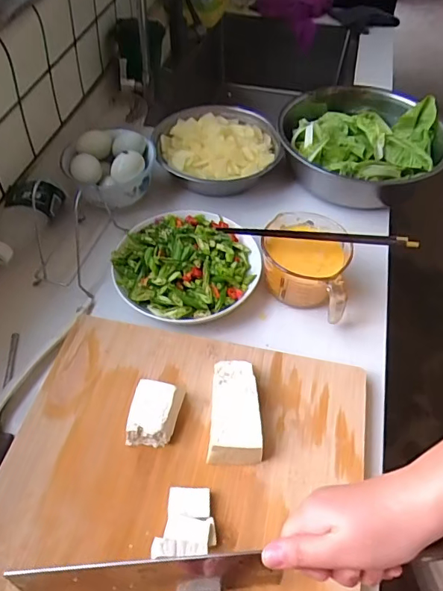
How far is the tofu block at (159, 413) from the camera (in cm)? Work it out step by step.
Edge pixels: (162, 381), (143, 445)
Actual span ≈ 7.1 cm
Span in the image = √((162 − 143)² + (445 − 381)²) = 67 px
Focal length ≈ 460 px
Distance = focal length × actual span / span in the image = 460 × 7.1 / 67 = 48.7 cm
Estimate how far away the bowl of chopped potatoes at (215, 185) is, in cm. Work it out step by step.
Edge pixels: (156, 151), (283, 151)
Actual span ≈ 21.5 cm
Span in the image = 283 − 156 = 127 px
Distance = focal length × actual span / span in the image = 460 × 21.5 / 127 = 77.9 cm
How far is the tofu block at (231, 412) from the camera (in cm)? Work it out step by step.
Edge pixels: (241, 361), (235, 464)
Actual span ≈ 11.3 cm
Span in the image = √((241 − 235)² + (464 − 361)²) = 103 px
Distance = focal length × actual span / span in the image = 460 × 11.3 / 103 = 50.5 cm
